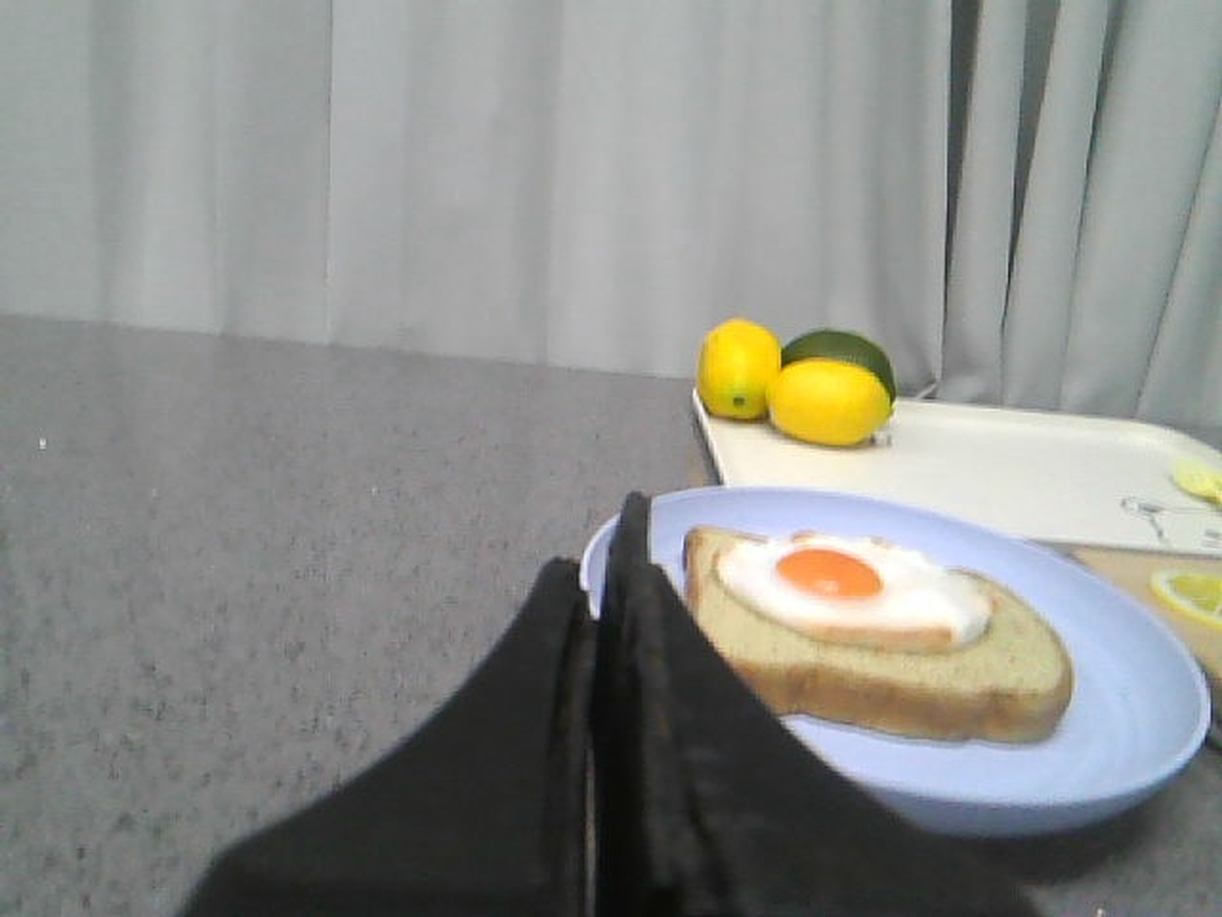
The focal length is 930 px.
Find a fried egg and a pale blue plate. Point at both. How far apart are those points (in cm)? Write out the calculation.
Fried egg: at (842, 591), depth ≈ 35.3 cm
Pale blue plate: at (1135, 725), depth ≈ 33.4 cm
Gap across the image ≈ 10.7 cm
Depth gap = 35.3 - 33.4 = 1.9 cm
Distance = sqrt(gap across the image^2 + depth gap^2) = sqrt(10.7^2 + 1.9^2) = 10.9 cm
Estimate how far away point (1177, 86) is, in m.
0.75
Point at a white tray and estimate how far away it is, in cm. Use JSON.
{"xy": [1072, 478], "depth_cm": 63.2}
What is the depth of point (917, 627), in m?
0.34
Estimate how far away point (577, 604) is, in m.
0.11
